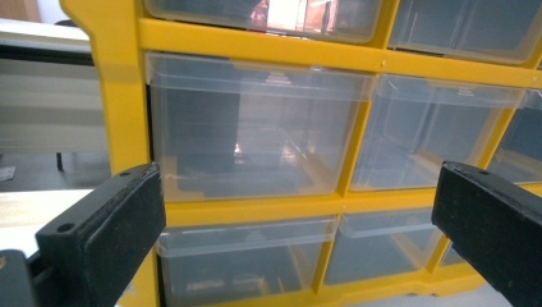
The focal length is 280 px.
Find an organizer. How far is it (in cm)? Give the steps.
Pixel: (239, 261)
Edges: (162, 268), (318, 256)
Size in the image = √((318 - 162)² + (268 - 256)²) = 156 px
Real size ≈ 11.2 cm
Depth = focal length · real size / size in the image = 280 · 11.2 / 156 = 20.1 cm
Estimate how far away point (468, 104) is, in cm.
17.1
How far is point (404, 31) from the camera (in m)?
0.152
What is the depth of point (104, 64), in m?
0.111
